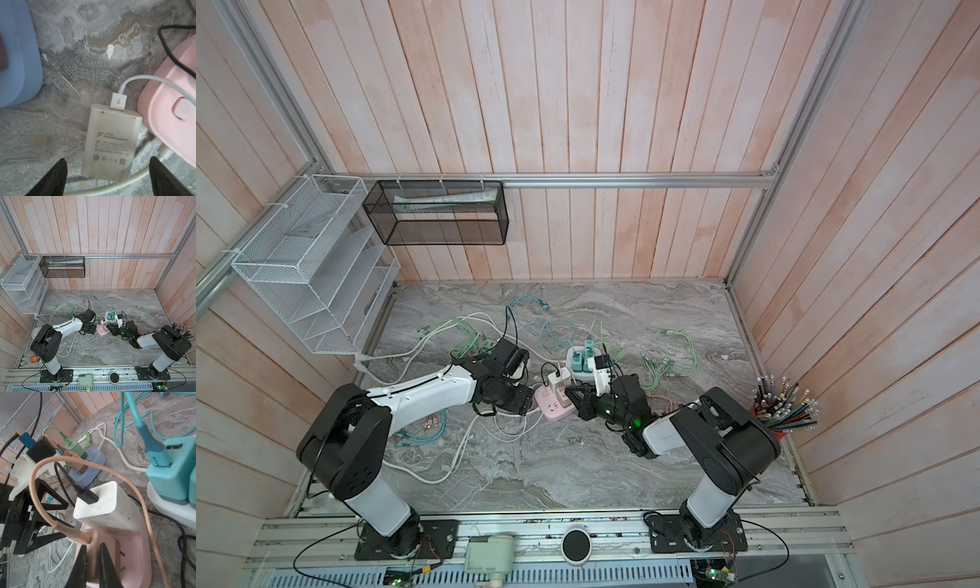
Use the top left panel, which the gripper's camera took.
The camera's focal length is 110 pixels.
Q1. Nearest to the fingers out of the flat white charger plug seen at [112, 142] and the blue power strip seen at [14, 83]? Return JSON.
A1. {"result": "flat white charger plug"}

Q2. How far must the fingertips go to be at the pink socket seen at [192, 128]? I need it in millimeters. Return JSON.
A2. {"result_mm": 76}

